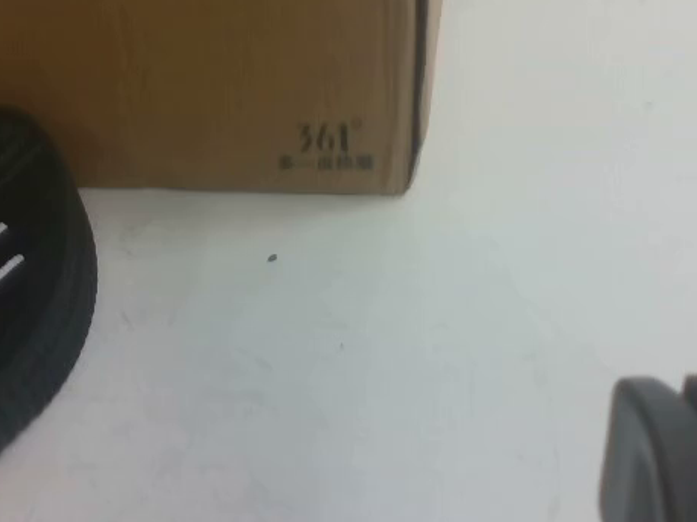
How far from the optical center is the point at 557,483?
0.255 meters

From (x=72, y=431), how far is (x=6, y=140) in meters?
0.115

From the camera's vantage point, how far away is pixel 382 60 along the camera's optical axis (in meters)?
0.327

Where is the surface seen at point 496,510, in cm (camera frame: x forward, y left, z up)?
(24.9, -4.0, -6.7)

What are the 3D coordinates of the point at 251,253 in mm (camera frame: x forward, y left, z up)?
(336, 36, 3)

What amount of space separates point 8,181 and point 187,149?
76mm

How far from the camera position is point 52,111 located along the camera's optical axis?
14.08 inches

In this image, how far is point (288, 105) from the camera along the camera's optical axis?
34.5 cm

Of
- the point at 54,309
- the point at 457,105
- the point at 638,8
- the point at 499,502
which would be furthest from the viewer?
the point at 638,8

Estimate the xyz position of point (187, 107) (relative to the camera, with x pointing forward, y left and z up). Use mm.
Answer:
(350, 61, 59)

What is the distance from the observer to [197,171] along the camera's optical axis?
0.370m

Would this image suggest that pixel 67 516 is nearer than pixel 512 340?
Yes

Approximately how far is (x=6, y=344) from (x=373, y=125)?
15.4 cm

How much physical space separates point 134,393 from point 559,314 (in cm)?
14.1

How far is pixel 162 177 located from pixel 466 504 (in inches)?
7.61

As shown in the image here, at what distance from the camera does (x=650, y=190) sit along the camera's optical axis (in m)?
0.356

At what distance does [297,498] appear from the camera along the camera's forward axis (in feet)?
0.831

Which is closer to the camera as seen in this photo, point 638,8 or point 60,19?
point 60,19

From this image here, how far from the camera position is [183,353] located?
298 mm

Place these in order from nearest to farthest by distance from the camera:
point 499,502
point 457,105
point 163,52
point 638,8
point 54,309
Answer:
point 499,502 → point 54,309 → point 163,52 → point 457,105 → point 638,8

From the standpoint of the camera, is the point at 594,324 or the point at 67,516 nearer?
the point at 67,516

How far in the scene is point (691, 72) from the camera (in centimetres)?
42.3

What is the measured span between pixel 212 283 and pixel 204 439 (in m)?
0.070
